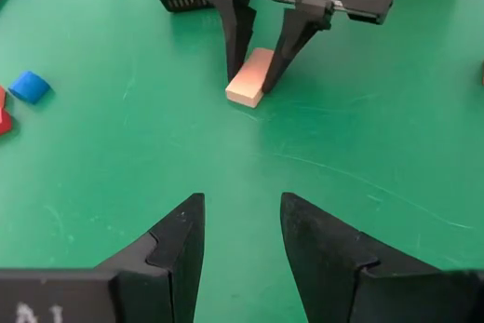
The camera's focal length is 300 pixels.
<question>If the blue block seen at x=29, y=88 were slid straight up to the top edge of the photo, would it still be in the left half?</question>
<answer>Yes.</answer>
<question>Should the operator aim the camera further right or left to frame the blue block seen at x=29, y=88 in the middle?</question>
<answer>Left.</answer>
